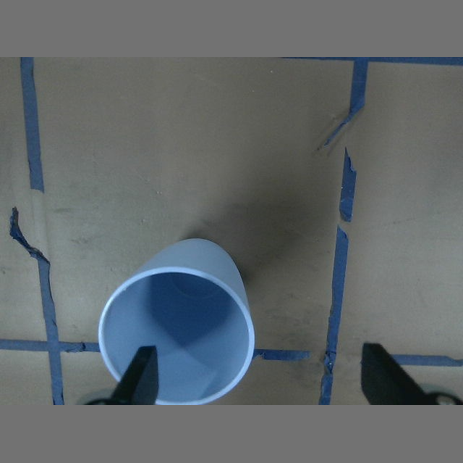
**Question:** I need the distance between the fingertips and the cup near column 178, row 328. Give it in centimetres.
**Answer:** 9.3

